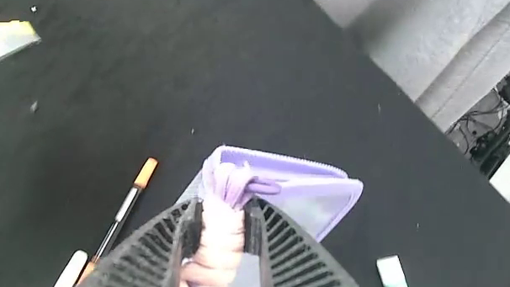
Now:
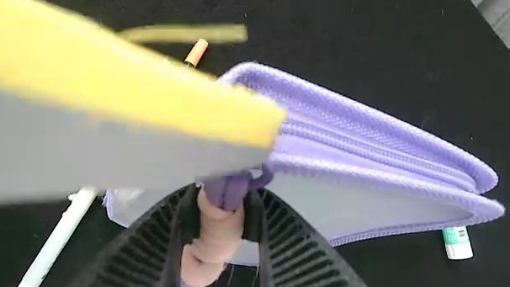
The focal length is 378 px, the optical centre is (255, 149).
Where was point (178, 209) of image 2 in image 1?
on the gripper
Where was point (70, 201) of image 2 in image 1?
out of view
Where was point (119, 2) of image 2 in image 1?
[71, 132]
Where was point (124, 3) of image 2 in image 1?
[75, 133]
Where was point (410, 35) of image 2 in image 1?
[343, 133]
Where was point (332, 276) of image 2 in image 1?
on the gripper
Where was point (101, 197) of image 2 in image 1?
out of view
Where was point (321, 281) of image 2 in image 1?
on the gripper
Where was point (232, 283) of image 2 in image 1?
out of view
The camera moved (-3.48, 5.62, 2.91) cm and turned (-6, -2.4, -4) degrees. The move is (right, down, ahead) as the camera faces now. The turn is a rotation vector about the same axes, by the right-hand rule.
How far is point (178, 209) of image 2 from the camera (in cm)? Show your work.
In image 1: it moves with the camera, so can't triangulate
Estimated depth ≈ 12.0 cm
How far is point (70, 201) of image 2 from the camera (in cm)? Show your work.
In image 1: out of view, so can't triangulate
Estimated depth ≈ 26.7 cm
